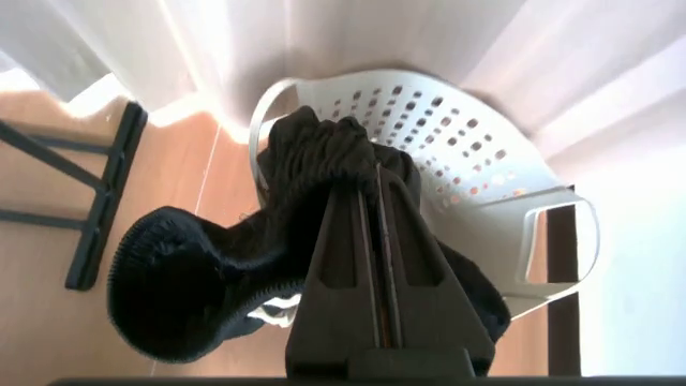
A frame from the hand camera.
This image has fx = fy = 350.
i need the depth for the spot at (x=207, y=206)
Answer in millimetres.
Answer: I'd estimate 754 millimetres.
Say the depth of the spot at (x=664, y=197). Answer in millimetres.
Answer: The camera is 596 millimetres from the spot at (x=664, y=197).
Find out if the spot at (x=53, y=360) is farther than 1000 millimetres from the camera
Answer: Nope.
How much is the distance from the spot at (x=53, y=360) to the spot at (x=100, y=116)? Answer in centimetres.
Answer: roughly 50.3 centimetres
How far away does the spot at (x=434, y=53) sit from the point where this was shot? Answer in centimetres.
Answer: Depth: 48.6 centimetres.
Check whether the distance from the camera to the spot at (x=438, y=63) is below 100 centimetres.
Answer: Yep.
